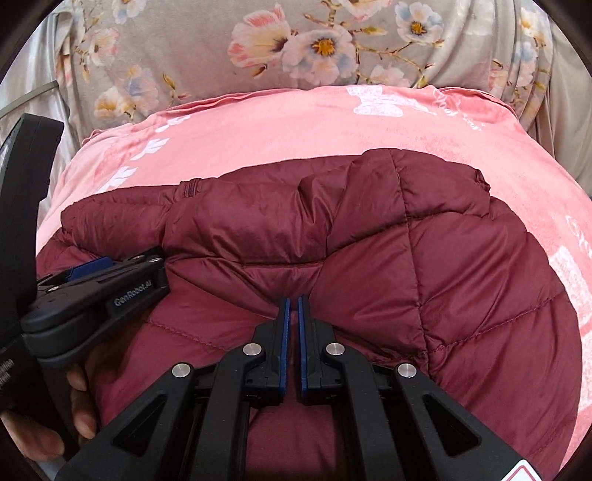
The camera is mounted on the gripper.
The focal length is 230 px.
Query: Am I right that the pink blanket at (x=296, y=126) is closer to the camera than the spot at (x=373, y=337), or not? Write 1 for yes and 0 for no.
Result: 0
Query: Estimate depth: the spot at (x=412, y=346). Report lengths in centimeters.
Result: 8.0cm
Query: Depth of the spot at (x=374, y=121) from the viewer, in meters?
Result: 0.361m
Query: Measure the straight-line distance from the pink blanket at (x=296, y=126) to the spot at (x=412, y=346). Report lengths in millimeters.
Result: 399mm
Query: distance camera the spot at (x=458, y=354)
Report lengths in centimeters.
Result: 7.4cm
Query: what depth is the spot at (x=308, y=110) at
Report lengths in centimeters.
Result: 44.2cm
